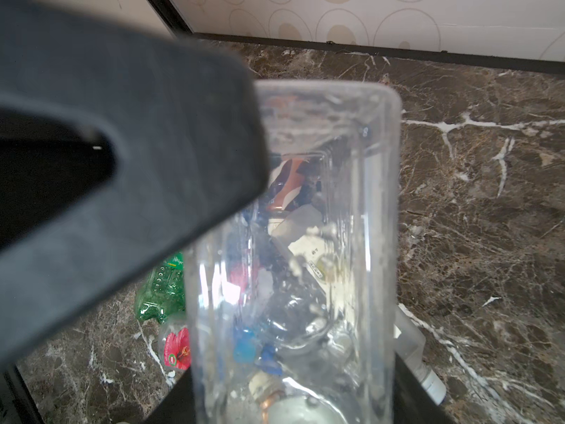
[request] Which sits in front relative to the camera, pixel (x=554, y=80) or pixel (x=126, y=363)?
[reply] pixel (x=554, y=80)
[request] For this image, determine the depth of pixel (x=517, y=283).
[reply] 21.6 cm
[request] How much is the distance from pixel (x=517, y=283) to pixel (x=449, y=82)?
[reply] 24.5 cm
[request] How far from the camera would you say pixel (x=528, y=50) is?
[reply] 28.5 cm
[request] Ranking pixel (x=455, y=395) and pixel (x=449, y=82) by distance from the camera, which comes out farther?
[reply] pixel (x=449, y=82)
